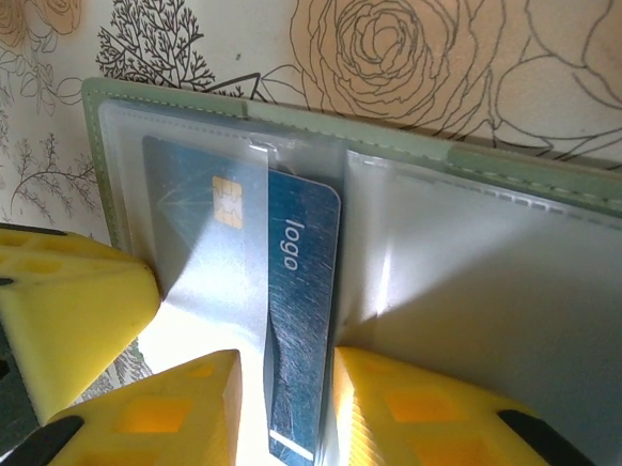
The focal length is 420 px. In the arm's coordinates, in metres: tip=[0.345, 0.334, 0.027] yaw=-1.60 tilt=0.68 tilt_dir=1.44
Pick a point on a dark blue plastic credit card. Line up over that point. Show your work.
Dark blue plastic credit card: at (304, 263)
Where the gripper would land: (302, 355)
Error right in the picture: about 0.000 m
Error up in the picture: about 0.024 m
Picture right, in the arm's axes = (cos(yaw), sin(yaw)) = (cos(-1.60), sin(-1.60)) = (-0.029, -1.000)
Picture up, in the arm's axes = (-sin(yaw), cos(yaw)) = (1.000, -0.029)
Move = error right * picture right + error up * picture up = 0.000 * (-0.029, -1.000) + 0.024 * (1.000, -0.029) = (0.024, -0.001) m
New position = tip + move = (0.345, 0.334) + (0.024, -0.001) = (0.369, 0.333) m
Length of the move = sqrt(0.024^2 + (-0.001)^2) = 0.024 m
Already lined up (within 0.02 m)? 0.024 >= 0.02, so no
